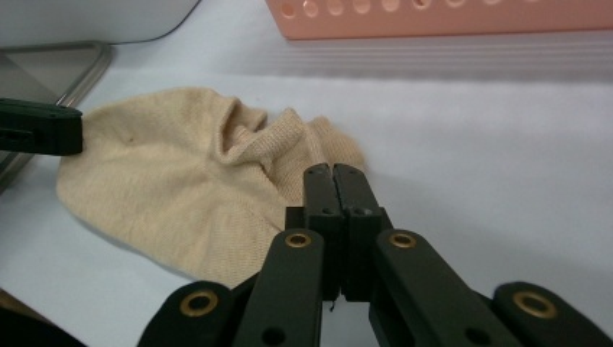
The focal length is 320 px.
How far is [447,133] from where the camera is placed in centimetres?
13.1

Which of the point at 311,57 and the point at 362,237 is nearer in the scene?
the point at 362,237

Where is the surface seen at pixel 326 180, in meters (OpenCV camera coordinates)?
(0.006, 0.002, 0.094)

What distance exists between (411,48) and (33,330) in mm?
227

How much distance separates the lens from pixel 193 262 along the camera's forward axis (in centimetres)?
11.9

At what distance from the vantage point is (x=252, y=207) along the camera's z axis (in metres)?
0.12

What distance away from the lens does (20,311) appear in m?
0.15

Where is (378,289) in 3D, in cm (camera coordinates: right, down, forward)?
(1.6, 2.6, 7.1)

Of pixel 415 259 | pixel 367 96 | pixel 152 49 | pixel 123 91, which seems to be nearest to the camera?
pixel 415 259

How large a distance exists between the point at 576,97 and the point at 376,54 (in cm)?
9.0

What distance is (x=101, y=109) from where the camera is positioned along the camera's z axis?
176mm

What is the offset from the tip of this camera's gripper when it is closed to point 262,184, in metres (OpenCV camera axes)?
(-0.026, -0.002, 0.012)

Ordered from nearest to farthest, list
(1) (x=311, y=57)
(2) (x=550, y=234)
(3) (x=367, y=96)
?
1. (2) (x=550, y=234)
2. (3) (x=367, y=96)
3. (1) (x=311, y=57)

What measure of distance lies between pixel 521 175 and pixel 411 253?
0.248ft

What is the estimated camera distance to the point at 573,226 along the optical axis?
0.10 meters

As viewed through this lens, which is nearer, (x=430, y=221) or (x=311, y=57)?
(x=430, y=221)

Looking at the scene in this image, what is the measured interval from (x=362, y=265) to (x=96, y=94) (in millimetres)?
262

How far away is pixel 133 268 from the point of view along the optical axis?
0.468ft

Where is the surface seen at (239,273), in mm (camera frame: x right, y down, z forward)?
(-22, 33, 102)

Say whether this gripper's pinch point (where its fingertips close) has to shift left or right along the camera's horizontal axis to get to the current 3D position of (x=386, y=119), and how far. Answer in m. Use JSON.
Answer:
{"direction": "right", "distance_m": 0.029}

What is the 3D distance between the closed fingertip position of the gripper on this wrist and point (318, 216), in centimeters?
3.8

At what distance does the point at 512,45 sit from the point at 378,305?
0.14 metres

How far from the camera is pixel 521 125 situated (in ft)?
0.40

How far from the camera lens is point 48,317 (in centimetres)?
14.2

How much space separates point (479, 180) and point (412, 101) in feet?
0.16

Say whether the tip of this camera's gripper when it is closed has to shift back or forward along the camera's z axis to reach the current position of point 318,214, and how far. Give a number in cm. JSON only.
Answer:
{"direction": "back", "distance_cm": 3.7}

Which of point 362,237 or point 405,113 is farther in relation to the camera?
point 405,113
